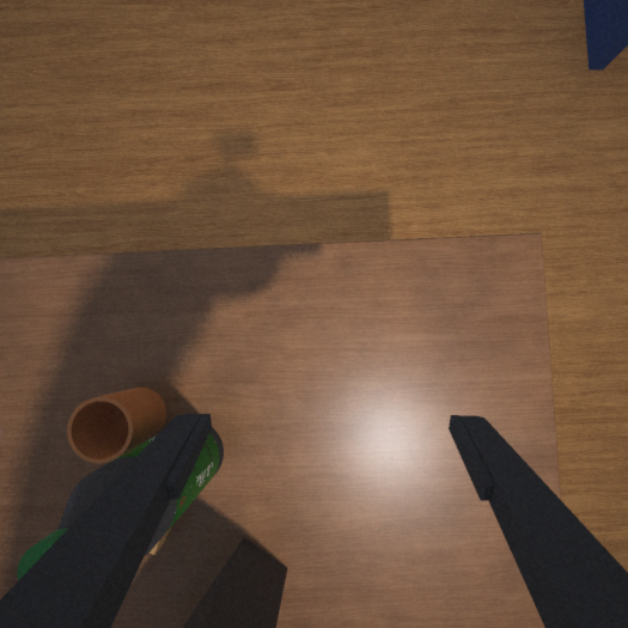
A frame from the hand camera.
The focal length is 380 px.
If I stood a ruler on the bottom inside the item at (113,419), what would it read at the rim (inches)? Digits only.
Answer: 2.3
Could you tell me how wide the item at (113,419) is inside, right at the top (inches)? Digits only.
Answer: 1.9
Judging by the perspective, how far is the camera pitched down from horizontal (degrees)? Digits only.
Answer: 86
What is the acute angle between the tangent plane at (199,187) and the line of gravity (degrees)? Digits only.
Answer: 90
